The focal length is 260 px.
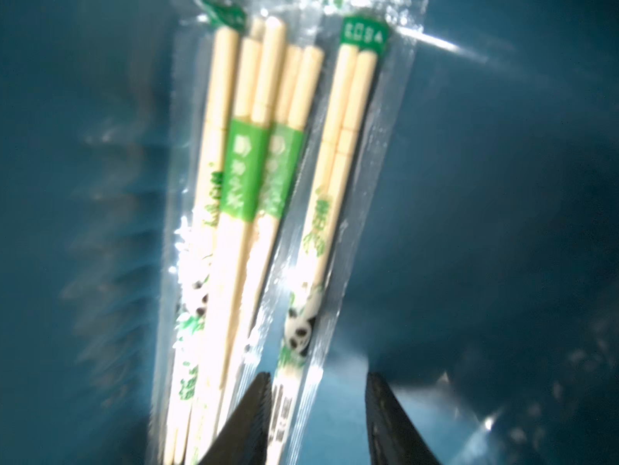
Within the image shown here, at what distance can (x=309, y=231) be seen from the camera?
8.4 cm

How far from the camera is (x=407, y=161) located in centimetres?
7.5

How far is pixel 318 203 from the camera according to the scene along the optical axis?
0.080 m

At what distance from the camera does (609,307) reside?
6.7cm

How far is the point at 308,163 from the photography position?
0.082 m

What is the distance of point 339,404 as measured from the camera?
107mm

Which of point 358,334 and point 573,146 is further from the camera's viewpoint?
point 358,334

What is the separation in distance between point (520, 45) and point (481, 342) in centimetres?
7.6

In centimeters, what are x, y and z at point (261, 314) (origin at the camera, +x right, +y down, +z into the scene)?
(-1.8, 3.0, 10.2)

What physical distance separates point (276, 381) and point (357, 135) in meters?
0.095

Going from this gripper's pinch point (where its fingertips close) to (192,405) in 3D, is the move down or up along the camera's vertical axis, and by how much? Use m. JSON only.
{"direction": "down", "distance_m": 0.021}

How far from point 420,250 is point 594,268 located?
0.043 meters

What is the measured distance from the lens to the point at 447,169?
2.84 inches

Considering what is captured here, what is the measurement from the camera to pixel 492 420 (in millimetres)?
86

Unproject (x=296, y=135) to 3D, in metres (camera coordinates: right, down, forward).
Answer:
(-0.004, -0.027, 0.077)

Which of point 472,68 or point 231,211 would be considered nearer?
point 472,68

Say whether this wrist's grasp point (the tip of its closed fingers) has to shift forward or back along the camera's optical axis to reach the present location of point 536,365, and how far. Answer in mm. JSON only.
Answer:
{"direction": "back", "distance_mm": 18}

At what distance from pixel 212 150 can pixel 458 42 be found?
0.073 m

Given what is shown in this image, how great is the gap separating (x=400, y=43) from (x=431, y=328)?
0.080m

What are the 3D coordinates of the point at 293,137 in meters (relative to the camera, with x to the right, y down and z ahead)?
(-0.005, -0.026, 0.078)

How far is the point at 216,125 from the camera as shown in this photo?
3.12 inches

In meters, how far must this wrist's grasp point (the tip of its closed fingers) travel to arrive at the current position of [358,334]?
0.022

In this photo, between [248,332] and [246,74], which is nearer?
[246,74]

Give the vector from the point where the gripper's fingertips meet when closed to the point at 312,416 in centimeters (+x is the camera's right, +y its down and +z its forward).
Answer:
(-0.2, 2.4, 1.8)

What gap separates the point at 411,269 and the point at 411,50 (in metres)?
0.058
